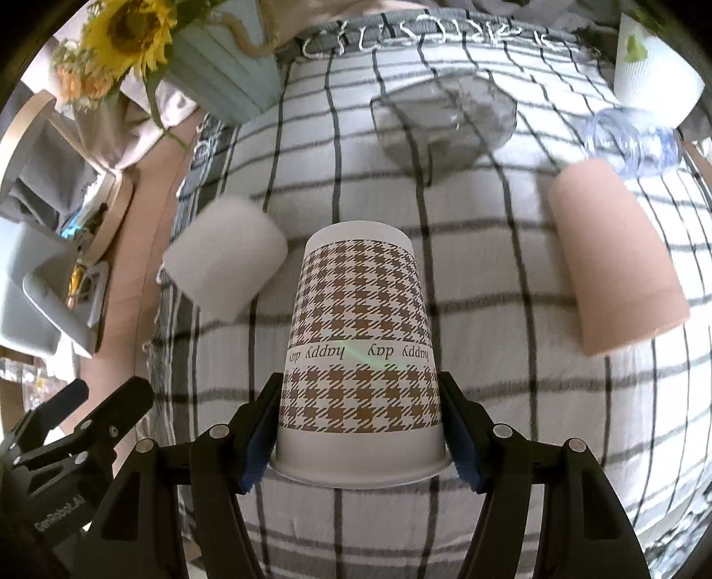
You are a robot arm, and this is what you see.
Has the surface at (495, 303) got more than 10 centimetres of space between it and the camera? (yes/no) Yes
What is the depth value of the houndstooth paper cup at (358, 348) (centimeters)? 8.4
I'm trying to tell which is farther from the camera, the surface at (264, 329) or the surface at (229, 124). surface at (229, 124)
